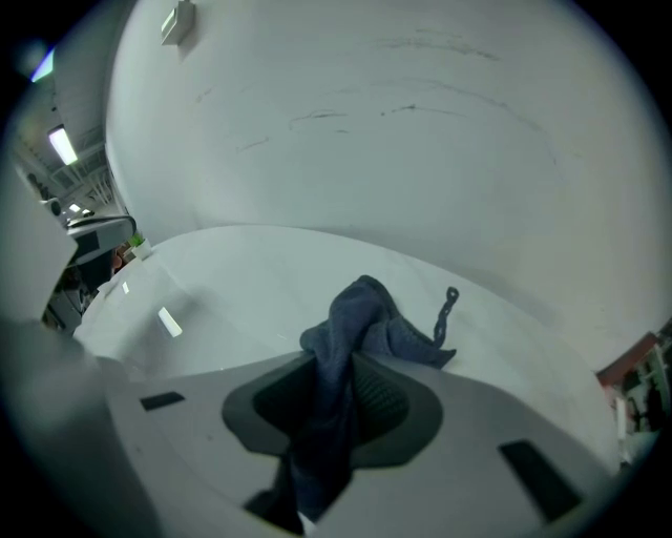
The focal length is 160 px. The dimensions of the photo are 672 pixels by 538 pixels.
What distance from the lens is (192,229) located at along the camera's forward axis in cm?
48.6

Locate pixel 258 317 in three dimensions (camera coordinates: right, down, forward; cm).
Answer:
(-8.3, 4.8, 15.1)

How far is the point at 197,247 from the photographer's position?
294mm

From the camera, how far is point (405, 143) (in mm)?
151

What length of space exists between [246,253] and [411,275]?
0.254 m

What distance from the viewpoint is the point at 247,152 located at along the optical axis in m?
0.225

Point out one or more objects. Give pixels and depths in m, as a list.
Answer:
- cloth (341, 337): 0.104 m

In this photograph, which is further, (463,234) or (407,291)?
(463,234)

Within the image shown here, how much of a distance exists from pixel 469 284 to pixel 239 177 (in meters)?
0.427

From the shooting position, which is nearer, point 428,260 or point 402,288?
point 402,288

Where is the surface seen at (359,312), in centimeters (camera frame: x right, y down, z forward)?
(1.6, 3.2, 12.1)

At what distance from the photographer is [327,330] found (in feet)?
0.364

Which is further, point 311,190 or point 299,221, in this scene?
point 299,221

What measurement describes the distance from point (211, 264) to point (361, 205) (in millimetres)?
270

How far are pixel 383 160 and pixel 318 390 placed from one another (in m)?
0.248

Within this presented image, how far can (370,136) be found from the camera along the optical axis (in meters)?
0.159

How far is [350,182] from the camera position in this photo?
20.7 cm

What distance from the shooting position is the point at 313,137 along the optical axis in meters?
0.181
